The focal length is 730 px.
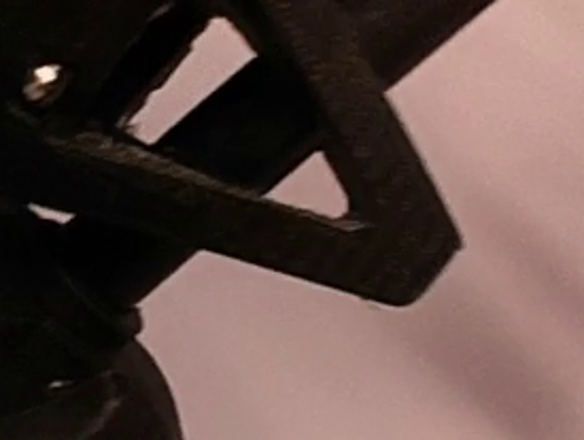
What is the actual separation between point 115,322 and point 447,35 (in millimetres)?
73

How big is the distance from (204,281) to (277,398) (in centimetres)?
10.0

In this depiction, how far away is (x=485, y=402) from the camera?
444 millimetres

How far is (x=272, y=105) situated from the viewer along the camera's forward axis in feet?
0.37

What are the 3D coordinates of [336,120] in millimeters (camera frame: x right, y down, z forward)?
(6, -14, 103)

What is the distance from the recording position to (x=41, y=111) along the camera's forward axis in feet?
0.31

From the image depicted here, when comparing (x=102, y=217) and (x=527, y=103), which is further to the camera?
(x=527, y=103)

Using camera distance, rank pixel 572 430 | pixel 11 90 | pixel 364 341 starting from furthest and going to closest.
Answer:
pixel 364 341 > pixel 572 430 > pixel 11 90

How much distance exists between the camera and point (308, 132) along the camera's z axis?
0.377 feet

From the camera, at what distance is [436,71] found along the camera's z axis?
520mm

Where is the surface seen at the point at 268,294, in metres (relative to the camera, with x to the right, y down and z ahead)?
(-0.016, 0.052, 0.502)

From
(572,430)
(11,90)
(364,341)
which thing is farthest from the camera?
(364,341)

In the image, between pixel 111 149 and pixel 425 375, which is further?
pixel 425 375

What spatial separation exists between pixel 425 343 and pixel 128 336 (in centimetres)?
37.2

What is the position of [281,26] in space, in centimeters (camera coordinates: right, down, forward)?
(-0.1, -2.7, 9.8)

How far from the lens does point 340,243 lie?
10.5 centimetres

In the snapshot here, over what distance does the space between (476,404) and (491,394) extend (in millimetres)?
12

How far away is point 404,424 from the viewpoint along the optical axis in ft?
1.48

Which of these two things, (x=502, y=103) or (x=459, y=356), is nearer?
(x=459, y=356)

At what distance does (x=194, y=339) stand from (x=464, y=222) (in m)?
0.20

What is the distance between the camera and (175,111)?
1.885ft

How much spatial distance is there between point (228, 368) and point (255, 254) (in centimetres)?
40.2

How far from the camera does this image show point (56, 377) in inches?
4.01
